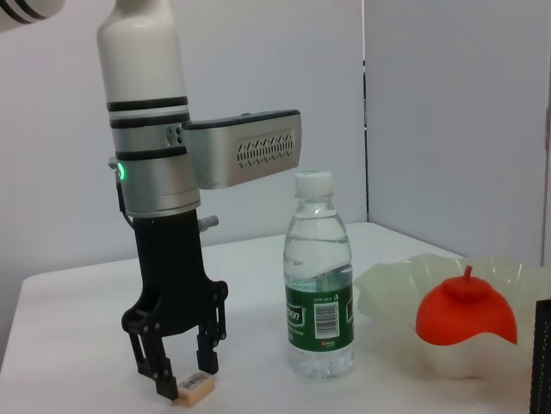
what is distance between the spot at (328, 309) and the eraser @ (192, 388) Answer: 13.0 centimeters.
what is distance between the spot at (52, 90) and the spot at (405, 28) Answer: 54.5 centimeters.
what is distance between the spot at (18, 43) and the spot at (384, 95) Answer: 57.3 centimeters.
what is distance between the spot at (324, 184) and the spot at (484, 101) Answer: 36.7 centimeters.
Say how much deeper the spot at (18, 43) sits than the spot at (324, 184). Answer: 32.8 centimeters.
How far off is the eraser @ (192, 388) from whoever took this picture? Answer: 43.2 centimeters.
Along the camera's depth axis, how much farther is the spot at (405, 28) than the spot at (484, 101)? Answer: 13.0 centimeters.
